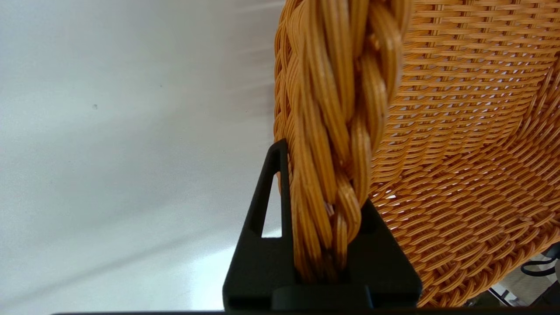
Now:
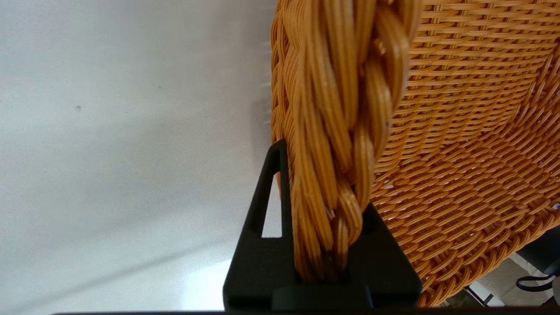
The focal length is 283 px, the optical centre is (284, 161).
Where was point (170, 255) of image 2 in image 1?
[174, 243]
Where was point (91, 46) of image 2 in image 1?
[95, 50]
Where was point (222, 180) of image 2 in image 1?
[220, 171]
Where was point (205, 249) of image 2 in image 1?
[206, 238]
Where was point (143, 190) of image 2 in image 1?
[146, 181]
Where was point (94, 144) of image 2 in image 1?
[101, 139]
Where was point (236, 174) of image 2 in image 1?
[232, 166]
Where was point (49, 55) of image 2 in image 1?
[59, 59]
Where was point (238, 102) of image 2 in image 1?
[231, 97]
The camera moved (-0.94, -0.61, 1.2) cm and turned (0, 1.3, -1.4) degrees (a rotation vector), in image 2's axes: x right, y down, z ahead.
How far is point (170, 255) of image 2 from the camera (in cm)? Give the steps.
Same point in image 1: (174, 243)
Lens distortion: small
With the camera's turn undone = (174, 243) rotated by (0, -1.3, 1.4) degrees = (165, 241)
Parallax in y = 241 - 255 = -14 px
Pixels from centre = 241 - 161 = 80 px
Depth = (focal length × move down - pixels from centre × move ahead) / parallax = (283 × (-0.61) - 80 × 1.2) / (-14) = (-172.63 - 96) / (-14) = -268.63 / (-14) = 19.2 cm
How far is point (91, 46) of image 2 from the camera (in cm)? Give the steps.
Same point in image 1: (95, 50)
Lens distortion: small
With the camera's turn undone = (95, 50) rotated by (0, -1.3, 1.4) degrees = (88, 44)
Parallax in x = 88 - 91 = -3 px, too small to triangulate
Depth ≈ 11.4 cm
